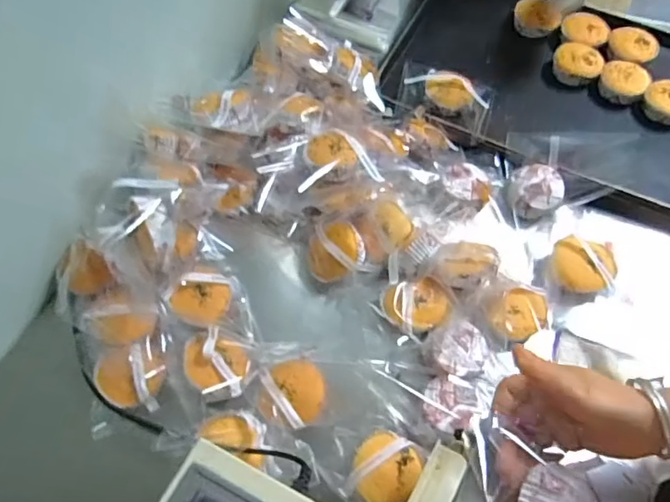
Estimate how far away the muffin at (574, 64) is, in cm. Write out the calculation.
Edges: (551, 64), (604, 64)
Real span ≈ 9.0 cm
Span in pixels = 604 - 551 = 53 px
Focal length ≈ 520 px
Distance = focal length × real span / span in pixels = 520 × 9.0 / 53 = 88.3 cm
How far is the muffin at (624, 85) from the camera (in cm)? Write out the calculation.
Edges: (597, 82), (651, 82)
Real span ≈ 9.0 cm
Span in pixels = 651 - 597 = 54 px
Distance = focal length × real span / span in pixels = 520 × 9.0 / 54 = 86.7 cm
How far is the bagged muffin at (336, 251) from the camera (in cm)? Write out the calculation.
Edges: (333, 220), (333, 282)
Real span ≈ 8.5 cm
Span in pixels = 282 - 220 = 62 px
Distance = focal length × real span / span in pixels = 520 × 8.5 / 62 = 71.3 cm
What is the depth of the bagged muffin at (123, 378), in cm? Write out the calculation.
Edges: (93, 377), (165, 377)
Real span ≈ 8.6 cm
Span in pixels = 165 - 93 = 72 px
Distance = focal length × real span / span in pixels = 520 × 8.6 / 72 = 62.1 cm
